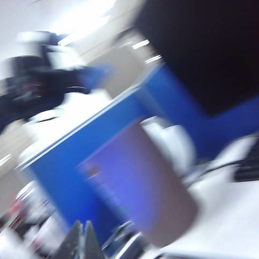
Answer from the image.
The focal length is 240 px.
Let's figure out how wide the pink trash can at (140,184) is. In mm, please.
157 millimeters

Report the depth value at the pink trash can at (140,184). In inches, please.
20.5 inches

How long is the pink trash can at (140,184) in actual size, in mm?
251 millimeters

